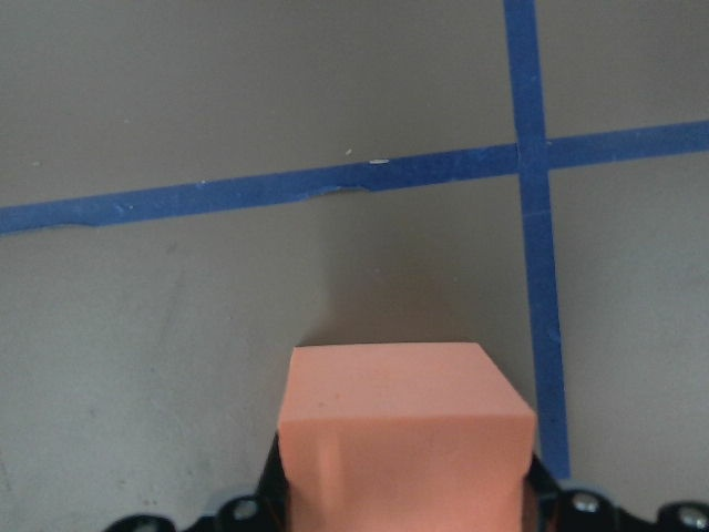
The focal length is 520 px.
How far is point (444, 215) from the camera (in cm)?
17.0
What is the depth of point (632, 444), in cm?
18.4
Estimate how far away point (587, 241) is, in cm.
17.3
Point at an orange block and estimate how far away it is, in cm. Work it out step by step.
Pixel: (403, 427)
Edges: (279, 437), (534, 437)
Size in the image = 534 - 279 = 255 px
True size ≈ 5.9 cm
Distance = focal length · true size / size in the image = 520 · 5.9 / 255 = 12.0 cm
